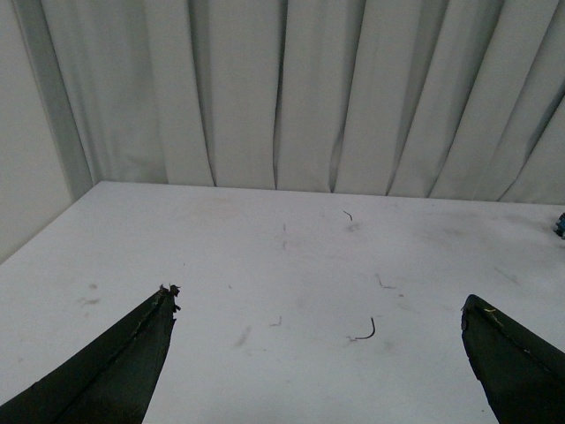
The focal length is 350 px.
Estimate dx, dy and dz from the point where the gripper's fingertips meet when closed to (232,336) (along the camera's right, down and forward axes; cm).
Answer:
(-6.7, 11.6, 29.9)

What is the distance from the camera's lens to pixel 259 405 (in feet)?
1.094

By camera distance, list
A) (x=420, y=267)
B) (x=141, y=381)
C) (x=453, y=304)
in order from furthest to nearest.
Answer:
(x=420, y=267)
(x=453, y=304)
(x=141, y=381)

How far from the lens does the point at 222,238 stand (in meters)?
0.567

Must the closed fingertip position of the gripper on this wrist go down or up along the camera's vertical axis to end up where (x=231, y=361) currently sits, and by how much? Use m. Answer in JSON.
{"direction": "down", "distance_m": 0.133}

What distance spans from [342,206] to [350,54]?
0.867 feet

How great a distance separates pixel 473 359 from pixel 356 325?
34.2 centimetres

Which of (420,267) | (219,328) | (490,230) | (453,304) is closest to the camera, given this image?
(219,328)

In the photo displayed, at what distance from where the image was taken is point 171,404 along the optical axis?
0.331 m

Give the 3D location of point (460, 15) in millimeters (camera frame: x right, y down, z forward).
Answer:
(256, -291, 505)

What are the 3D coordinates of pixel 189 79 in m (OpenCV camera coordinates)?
(-0.153, -0.223, 0.569)

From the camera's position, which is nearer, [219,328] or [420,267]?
[219,328]

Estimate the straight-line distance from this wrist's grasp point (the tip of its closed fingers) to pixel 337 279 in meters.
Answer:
0.402

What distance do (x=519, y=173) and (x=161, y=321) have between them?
29.52 inches

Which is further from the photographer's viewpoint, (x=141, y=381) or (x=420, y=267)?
(x=420, y=267)

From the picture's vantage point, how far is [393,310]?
445 millimetres

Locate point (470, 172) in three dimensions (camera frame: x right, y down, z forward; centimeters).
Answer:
(35.2, -8.2, 65.7)

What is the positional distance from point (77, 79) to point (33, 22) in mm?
93

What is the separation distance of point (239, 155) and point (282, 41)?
0.214 meters

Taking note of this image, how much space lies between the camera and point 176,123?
2.038 feet

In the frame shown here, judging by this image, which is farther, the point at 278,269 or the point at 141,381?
the point at 278,269

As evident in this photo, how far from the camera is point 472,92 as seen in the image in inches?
22.47

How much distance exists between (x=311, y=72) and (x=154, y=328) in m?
0.544

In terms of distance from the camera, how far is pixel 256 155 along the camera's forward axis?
66.1 centimetres

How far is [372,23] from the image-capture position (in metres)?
0.509

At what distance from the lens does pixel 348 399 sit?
0.342 metres

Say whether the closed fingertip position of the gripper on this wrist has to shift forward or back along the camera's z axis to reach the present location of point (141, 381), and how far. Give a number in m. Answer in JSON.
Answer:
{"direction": "back", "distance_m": 0.020}
